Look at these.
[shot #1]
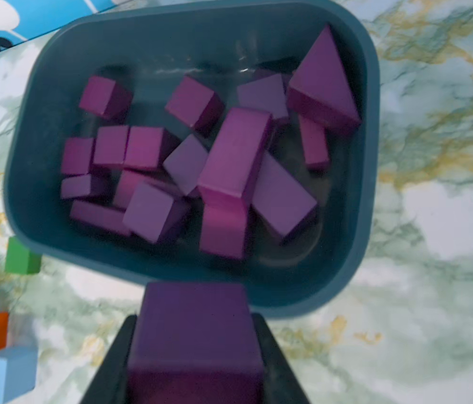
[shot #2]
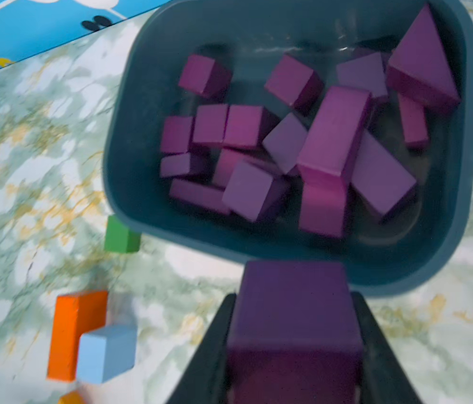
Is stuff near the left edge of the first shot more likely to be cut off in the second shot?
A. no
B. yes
A.
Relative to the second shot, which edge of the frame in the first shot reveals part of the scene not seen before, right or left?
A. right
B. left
A.
